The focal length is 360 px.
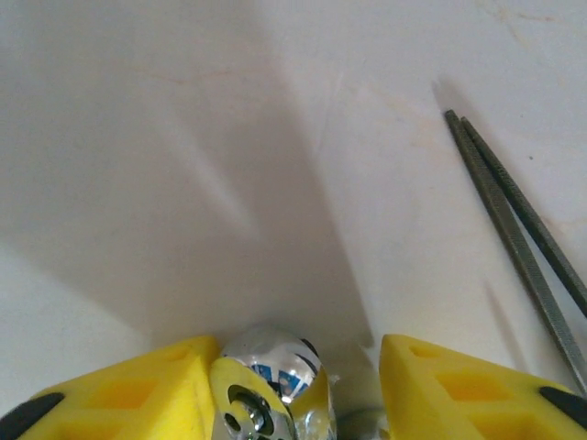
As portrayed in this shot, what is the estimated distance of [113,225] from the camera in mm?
87

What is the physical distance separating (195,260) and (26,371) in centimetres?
5.4

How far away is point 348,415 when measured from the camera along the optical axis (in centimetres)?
9.7

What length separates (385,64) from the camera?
0.268ft

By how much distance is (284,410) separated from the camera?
0.075 meters

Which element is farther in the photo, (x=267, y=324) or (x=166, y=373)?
(x=267, y=324)

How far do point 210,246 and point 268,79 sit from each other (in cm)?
4.1

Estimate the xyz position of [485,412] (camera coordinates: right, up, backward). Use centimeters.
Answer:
(3.1, -3.1, -5.8)

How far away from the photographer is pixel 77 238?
0.087 m

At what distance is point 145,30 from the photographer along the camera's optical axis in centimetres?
7.9

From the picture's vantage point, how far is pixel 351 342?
0.094 metres

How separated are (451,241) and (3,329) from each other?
0.378 ft

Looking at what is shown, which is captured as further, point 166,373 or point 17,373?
point 17,373

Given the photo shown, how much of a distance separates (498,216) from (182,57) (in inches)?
3.26

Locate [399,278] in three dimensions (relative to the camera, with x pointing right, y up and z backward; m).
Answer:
(0.027, -0.015, -0.091)

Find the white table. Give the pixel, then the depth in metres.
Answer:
[184,110], 0.082 metres

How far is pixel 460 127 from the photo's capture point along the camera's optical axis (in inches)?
3.30
